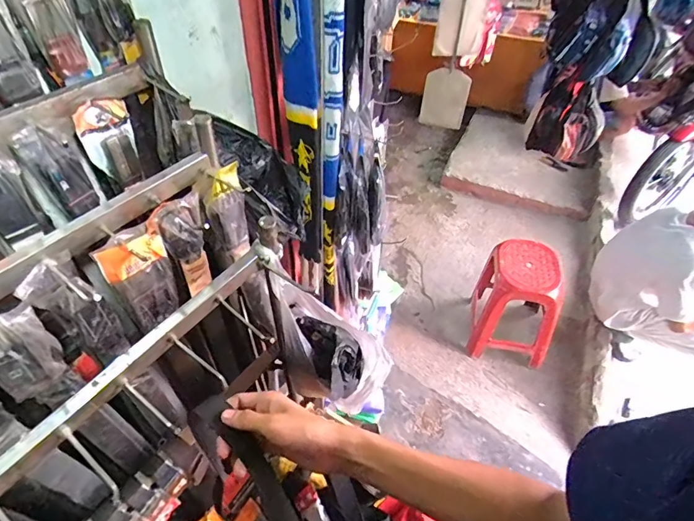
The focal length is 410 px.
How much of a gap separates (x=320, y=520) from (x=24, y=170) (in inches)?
26.24

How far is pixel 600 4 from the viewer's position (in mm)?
1463

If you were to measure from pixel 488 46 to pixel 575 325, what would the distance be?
5.354ft

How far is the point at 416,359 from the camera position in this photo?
1822 millimetres

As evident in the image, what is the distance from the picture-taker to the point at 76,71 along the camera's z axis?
1.745ft

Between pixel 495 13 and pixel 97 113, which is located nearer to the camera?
pixel 97 113

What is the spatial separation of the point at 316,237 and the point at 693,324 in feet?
4.956

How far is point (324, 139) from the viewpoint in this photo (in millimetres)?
677

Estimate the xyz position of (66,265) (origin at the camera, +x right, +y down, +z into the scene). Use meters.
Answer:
(-0.308, 0.005, 0.455)

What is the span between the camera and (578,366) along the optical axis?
191.5 centimetres

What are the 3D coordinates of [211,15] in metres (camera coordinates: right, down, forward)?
(-0.241, -0.435, 0.737)

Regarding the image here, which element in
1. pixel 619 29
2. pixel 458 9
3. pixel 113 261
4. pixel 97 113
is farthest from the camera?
pixel 458 9

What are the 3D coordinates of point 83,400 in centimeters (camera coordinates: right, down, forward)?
(-27.3, 14.5, 43.0)

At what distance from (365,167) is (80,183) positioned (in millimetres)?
444

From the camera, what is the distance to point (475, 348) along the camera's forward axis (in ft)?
6.361

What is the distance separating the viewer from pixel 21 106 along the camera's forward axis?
47.5cm

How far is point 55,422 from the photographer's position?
0.415 m

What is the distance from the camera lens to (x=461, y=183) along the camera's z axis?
2.764 m

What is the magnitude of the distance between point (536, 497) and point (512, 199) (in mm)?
2418

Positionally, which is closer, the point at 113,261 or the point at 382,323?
the point at 113,261

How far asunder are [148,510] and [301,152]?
611mm

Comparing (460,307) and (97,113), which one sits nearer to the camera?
(97,113)

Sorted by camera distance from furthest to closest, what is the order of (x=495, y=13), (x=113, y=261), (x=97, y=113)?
(x=495, y=13), (x=97, y=113), (x=113, y=261)
